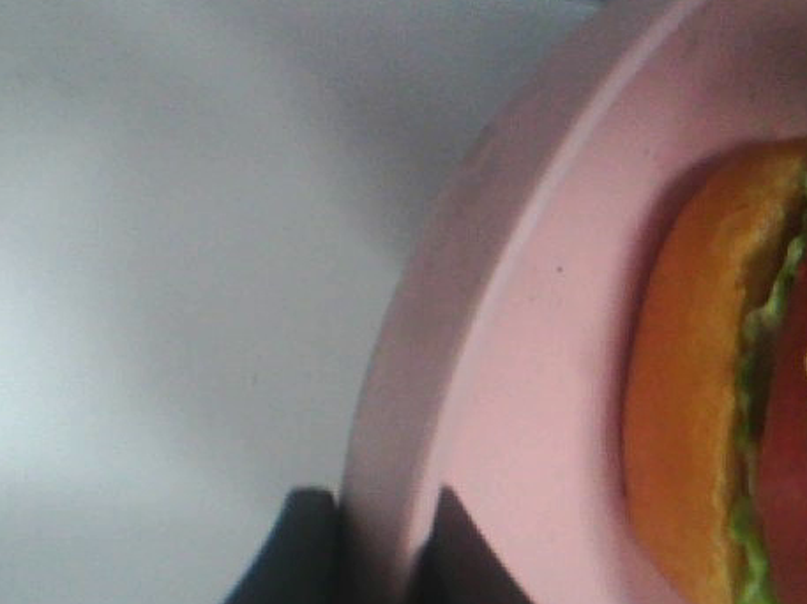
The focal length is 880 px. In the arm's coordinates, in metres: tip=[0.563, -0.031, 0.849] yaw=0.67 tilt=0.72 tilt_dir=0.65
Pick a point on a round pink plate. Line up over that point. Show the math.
Round pink plate: at (509, 375)
Going straight down, the gripper lands at: (35, 327)
Gap right in the image ~ 0.035 m
Gap up in the image ~ 0.014 m, after correcting for the viewing angle (in raw pixels, the point is below the landing spot)
Image right, in the arm's axes = (cos(yaw), sin(yaw)) = (cos(0.67), sin(0.67)) = (0.784, 0.621)
Image up, in the arm's axes = (-sin(yaw), cos(yaw)) = (-0.621, 0.784)
Move = gap right * image right + gap up * image up = 0.035 * (0.784, 0.621) + 0.014 * (-0.621, 0.784) = (0.019, 0.033) m
Goal = tip + move = (0.563, -0.031) + (0.019, 0.033) = (0.582, 0.002) m
Distance to move = sqrt(0.019**2 + 0.033**2) = 0.038 m
Lined up already (within 0.02 m)? 0.038 >= 0.02, so no
